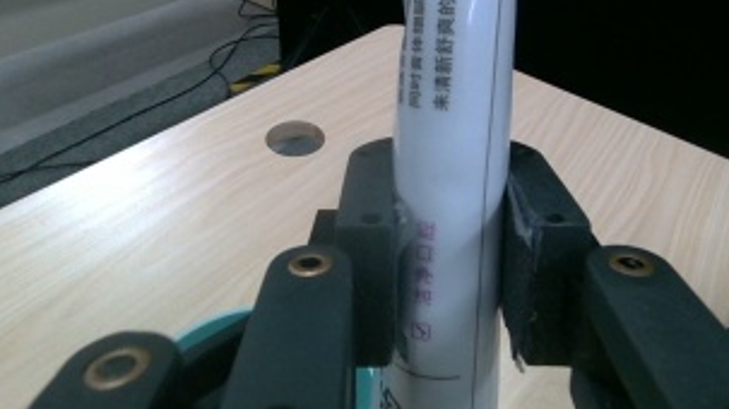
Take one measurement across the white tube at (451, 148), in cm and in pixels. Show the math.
True size ≈ 1.9 cm
Endpoints: (395, 146), (506, 150)
Size in the image = √((506 - 395)² + (150 - 146)²) = 111 px
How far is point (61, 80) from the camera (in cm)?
166.1
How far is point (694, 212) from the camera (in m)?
0.42
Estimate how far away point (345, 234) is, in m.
0.08
